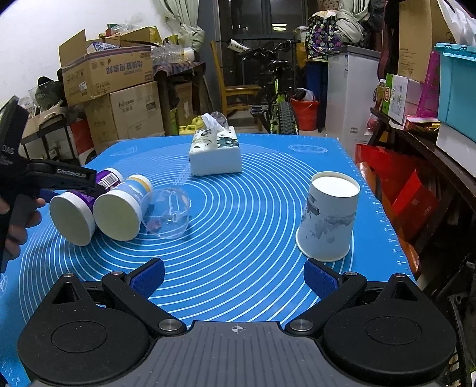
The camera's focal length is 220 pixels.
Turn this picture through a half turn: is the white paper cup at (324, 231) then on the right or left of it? left
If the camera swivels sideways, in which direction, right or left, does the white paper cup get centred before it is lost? right
